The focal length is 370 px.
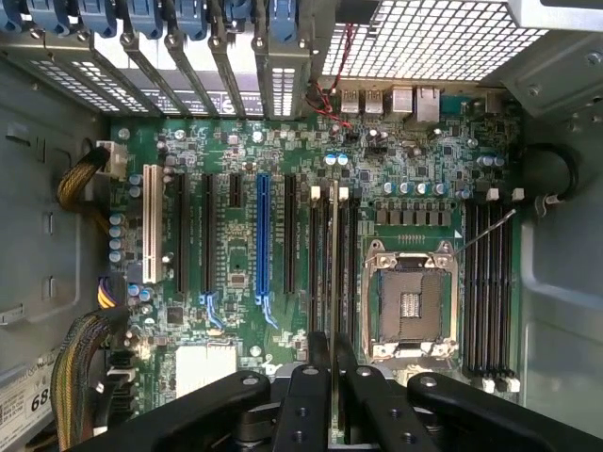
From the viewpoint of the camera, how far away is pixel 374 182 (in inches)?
11.42

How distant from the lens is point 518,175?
0.297m

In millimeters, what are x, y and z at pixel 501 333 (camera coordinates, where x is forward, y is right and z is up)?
(295, 161, -83)

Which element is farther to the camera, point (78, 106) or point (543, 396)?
point (543, 396)

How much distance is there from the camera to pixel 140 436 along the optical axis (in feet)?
0.246

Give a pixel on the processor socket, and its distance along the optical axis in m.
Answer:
(408, 303), 0.291 m

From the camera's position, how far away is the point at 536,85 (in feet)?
0.730

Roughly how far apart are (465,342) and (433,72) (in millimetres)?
204

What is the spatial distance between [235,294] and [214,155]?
10.7 centimetres

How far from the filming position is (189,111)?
0.889 feet

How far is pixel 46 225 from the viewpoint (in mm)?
216

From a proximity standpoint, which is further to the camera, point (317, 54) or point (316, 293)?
point (316, 293)

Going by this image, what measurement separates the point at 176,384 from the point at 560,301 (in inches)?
11.24

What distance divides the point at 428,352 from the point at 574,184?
0.158 metres

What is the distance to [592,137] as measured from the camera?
0.762 ft

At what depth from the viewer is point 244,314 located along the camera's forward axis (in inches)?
11.23

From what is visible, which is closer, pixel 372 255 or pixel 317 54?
pixel 317 54

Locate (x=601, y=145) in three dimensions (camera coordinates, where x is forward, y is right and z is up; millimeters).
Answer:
(228, 187, 53)
